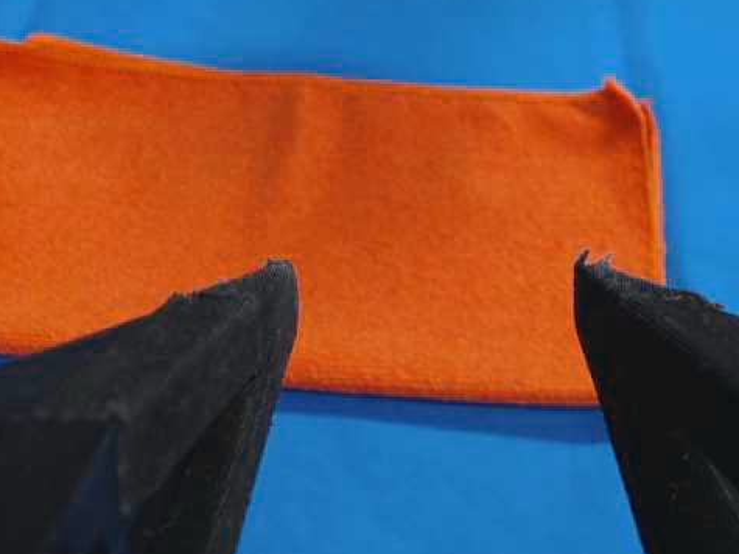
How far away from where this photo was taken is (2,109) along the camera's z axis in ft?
1.39

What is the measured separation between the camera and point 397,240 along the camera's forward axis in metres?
0.38

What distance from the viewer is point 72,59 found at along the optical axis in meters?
0.44

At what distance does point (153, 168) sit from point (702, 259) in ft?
0.74

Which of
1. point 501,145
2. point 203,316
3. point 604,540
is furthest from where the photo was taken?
point 501,145

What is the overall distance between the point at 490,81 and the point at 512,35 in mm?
34

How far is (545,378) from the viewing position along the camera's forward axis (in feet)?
1.15

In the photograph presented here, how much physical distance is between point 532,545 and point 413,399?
6.5 cm

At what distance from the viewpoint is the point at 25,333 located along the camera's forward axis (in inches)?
14.35

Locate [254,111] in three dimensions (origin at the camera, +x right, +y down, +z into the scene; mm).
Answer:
(-49, -71, 422)

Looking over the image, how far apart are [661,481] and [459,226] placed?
10.42 inches

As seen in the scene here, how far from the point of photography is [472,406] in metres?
0.35

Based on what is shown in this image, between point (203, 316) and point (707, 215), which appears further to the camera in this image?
point (707, 215)

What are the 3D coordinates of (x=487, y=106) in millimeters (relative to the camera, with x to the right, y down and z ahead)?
(51, -73, 424)

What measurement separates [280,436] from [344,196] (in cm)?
10.0

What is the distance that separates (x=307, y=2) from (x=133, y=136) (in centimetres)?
11.4

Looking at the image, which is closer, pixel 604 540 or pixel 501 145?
pixel 604 540

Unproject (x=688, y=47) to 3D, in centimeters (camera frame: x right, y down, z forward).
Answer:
(15.1, -10.9, 46.2)

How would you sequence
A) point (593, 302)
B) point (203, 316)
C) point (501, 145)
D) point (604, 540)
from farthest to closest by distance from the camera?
point (501, 145)
point (604, 540)
point (593, 302)
point (203, 316)

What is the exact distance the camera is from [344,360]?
0.35 meters

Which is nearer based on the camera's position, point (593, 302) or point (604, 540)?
point (593, 302)

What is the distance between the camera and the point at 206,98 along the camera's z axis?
0.43 m

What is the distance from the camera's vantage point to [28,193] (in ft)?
1.31
